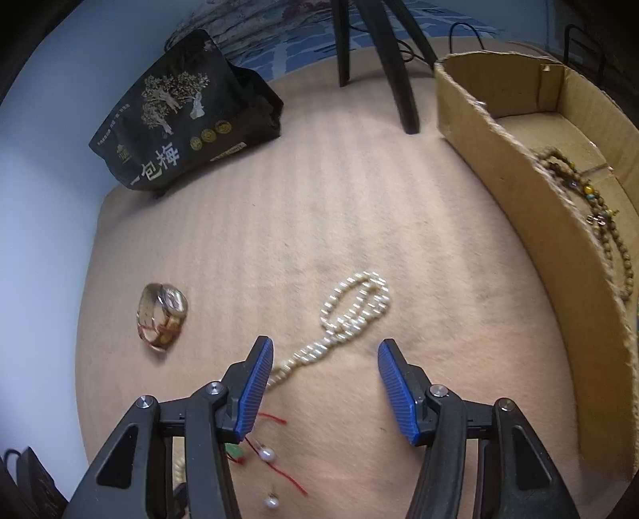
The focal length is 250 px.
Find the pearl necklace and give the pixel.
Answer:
(355, 303)

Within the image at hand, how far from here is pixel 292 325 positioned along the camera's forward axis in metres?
0.142

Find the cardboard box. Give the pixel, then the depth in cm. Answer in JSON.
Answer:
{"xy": [499, 147], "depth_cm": 7.7}

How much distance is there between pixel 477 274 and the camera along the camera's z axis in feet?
0.367

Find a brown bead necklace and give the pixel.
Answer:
(595, 208)

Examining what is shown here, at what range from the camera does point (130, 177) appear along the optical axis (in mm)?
237

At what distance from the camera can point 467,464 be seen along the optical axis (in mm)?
80

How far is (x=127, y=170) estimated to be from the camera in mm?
227

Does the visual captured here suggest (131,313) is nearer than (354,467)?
No

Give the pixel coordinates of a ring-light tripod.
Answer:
(392, 65)

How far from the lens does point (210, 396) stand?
0.070 metres

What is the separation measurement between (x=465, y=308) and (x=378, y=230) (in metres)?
0.067

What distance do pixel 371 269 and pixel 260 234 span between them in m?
0.087

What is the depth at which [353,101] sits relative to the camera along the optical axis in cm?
20.1

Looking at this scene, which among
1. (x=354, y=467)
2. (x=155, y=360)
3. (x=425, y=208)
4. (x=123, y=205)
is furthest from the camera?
(x=123, y=205)

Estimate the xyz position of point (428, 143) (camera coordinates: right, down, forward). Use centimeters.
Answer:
(8.1, -10.2, 15.3)

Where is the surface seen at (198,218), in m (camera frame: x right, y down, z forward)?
(-0.121, -0.058, 0.216)

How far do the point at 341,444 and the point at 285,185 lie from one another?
18.3 centimetres

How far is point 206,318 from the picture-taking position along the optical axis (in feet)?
0.553

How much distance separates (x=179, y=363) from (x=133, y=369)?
0.291 ft

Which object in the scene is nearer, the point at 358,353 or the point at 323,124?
the point at 358,353
